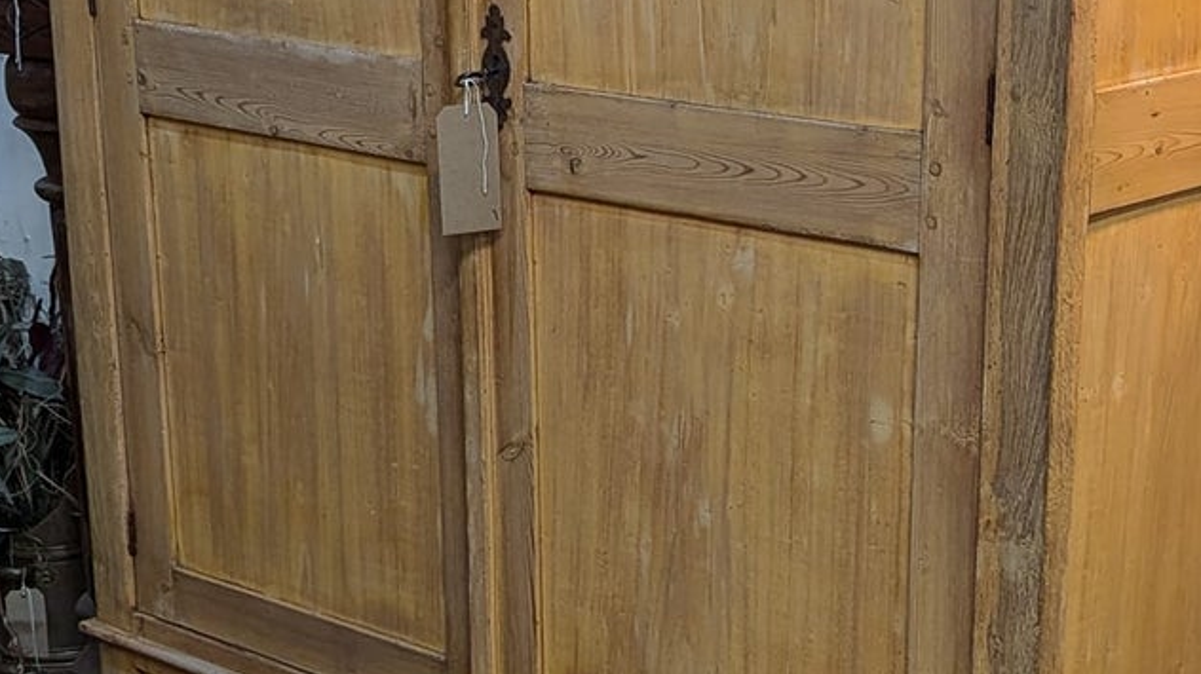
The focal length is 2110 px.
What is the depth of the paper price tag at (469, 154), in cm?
203.7
